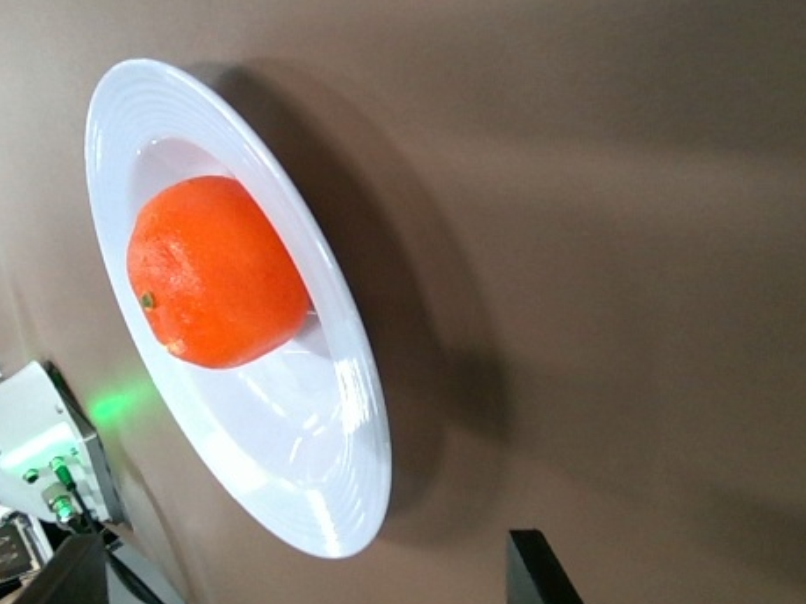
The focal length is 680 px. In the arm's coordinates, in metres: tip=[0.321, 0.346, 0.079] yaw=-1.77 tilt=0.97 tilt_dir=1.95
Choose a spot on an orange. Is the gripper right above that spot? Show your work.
Orange: pixel (215, 269)
Spot straight below the gripper: (520, 395)
Gap right in the picture ≈ -0.100 m
Gap up in the picture ≈ 0.016 m
Picture right, in the arm's axes = (cos(yaw), sin(yaw)) = (cos(-1.77), sin(-1.77)) = (-0.198, -0.980)
Picture up, in the arm's axes = (-sin(yaw), cos(yaw)) = (0.980, -0.198)
Move = gap right × picture right + gap up × picture up = -0.100 × (-0.198, -0.980) + 0.016 × (0.980, -0.198) = (0.035, 0.095) m
Goal = tip + move = (0.321, 0.346) + (0.035, 0.095) = (0.356, 0.441) m
Length of the move = √(0.035² + 0.095²) = 0.101 m
Lined up (within 0.02 m)? 0.101 ≥ 0.02, so no
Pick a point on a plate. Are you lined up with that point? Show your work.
Plate: pixel (313, 467)
Spot straight below the gripper: (520, 395)
Gap right in the picture ≈ -0.079 m
Gap up in the picture ≈ -0.082 m
Picture right, in the arm's axes = (cos(yaw), sin(yaw)) = (cos(-1.77), sin(-1.77)) = (-0.198, -0.980)
Picture up, in the arm's axes = (-sin(yaw), cos(yaw)) = (0.980, -0.198)
Move = gap right × picture right + gap up × picture up = -0.079 × (-0.198, -0.980) + (-0.082) × (0.980, -0.198) = (-0.065, 0.094) m
Goal = tip + move = (0.321, 0.346) + (-0.065, 0.094) = (0.256, 0.440) m
Length of the move = √((-0.065)² + 0.094²) = 0.114 m
Lined up (within 0.02 m)? 0.114 ≥ 0.02, so no
